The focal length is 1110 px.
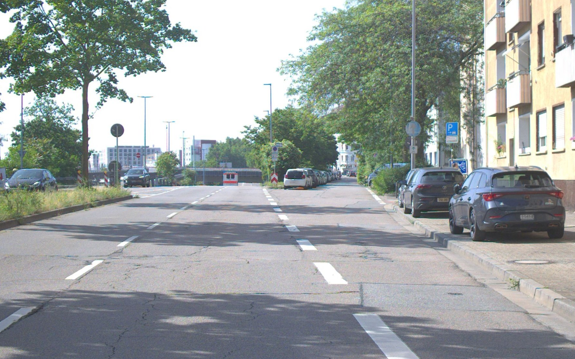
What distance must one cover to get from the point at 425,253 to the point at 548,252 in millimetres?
2245

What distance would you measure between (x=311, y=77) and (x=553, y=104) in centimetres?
2896

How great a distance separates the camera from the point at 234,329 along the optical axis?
10.3m

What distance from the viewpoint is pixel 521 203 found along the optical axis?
815 inches

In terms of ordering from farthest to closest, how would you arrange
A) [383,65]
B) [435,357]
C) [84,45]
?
[383,65] > [84,45] > [435,357]

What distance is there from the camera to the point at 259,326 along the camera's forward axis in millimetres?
10636

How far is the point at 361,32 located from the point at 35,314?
5394 cm

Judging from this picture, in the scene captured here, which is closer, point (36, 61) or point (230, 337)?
point (230, 337)

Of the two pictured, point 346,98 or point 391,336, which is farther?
point 346,98

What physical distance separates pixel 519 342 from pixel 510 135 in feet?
121

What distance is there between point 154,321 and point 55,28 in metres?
32.1

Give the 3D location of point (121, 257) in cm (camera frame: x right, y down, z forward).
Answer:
(-268, 126, 1799)

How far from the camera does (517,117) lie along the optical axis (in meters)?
43.3

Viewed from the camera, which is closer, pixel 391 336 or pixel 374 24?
pixel 391 336

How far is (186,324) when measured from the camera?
10.5 meters

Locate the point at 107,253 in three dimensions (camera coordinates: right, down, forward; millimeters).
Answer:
(-2998, 1231, 18457)

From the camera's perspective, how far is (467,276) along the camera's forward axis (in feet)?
52.1

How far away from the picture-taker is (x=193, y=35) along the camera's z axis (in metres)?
44.8

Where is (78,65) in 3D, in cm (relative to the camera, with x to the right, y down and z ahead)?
(-791, -427, 4192)

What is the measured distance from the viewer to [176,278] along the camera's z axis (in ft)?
48.2

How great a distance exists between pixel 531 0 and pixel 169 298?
28.0 meters

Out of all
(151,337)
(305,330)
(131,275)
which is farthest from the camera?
(131,275)

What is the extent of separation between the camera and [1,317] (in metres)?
10.7
